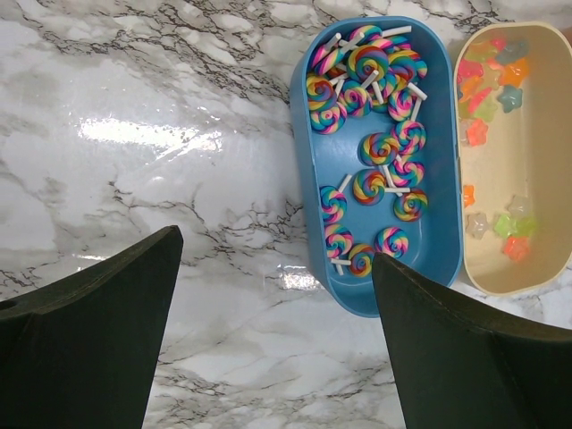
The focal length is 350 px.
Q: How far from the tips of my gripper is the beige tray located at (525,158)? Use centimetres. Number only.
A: 25.6
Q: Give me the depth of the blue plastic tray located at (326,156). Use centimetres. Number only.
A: 25.2
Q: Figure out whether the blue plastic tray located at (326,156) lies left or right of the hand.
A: right
